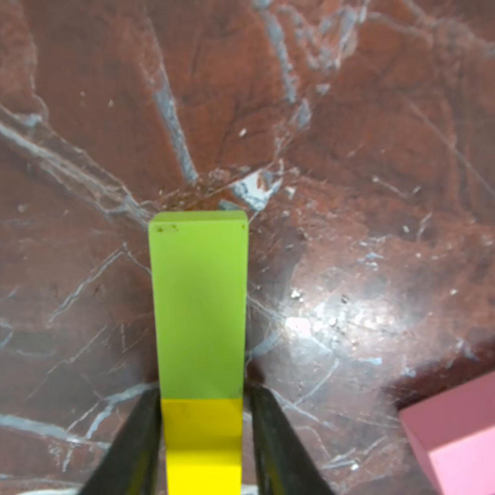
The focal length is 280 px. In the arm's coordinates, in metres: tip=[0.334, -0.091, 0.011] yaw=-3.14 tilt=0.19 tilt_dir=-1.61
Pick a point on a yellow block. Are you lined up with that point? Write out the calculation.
Yellow block: pixel (202, 441)
Going straight down, the gripper lands at: (207, 403)
Offset right in the picture ≈ -0.001 m
Offset up in the picture ≈ -0.003 m
Picture right, in the arm's axes = (cos(yaw), sin(yaw)) = (cos(-3.14), sin(-3.14)) = (-1.000, -0.002)
Picture up, in the arm's axes = (-sin(yaw), cos(yaw)) = (0.002, -1.000)
Move = offset right × picture right + offset up × picture up = -0.001 × (-1.000, -0.002) + (-0.003) × (0.002, -1.000) = (0.001, 0.003) m
New position = tip + move = (0.334, -0.091) + (0.001, 0.003) = (0.335, -0.088) m
Distance to move = √(0.001² + 0.003²) = 0.003 m
Lined up (within 0.02 m)? 0.003 < 0.02, so yes
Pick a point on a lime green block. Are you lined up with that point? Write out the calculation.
Lime green block: pixel (199, 303)
Going straight down, the gripper lands at: (207, 403)
Offset right in the picture ≈ -0.002 m
Offset up in the picture ≈ 0.041 m
Picture right, in the arm's axes = (cos(yaw), sin(yaw)) = (cos(-3.14), sin(-3.14)) = (-1.000, -0.002)
Picture up, in the arm's axes = (-sin(yaw), cos(yaw)) = (0.002, -1.000)
Move = offset right × picture right + offset up × picture up = -0.002 × (-1.000, -0.002) + 0.041 × (0.002, -1.000) = (0.002, -0.041) m
New position = tip + move = (0.334, -0.091) + (0.002, -0.041) = (0.336, -0.132) m
Distance to move = √(0.002² + (-0.041)²) = 0.041 m
Lined up (within 0.02 m)? 0.041 ≥ 0.02, so no
